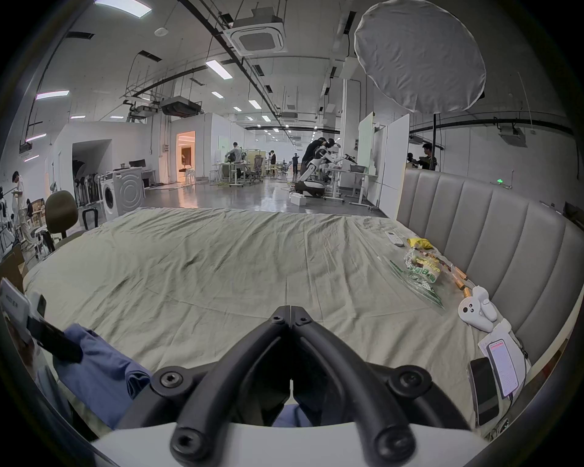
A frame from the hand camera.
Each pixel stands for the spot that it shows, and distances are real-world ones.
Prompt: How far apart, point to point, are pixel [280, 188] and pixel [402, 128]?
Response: 12.0 ft.

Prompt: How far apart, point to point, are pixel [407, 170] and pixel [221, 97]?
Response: 26.5 ft.

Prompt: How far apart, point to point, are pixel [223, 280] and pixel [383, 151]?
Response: 12.1 ft.

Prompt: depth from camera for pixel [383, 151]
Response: 9.6 ft.

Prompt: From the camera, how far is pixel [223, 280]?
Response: 1.4 ft.

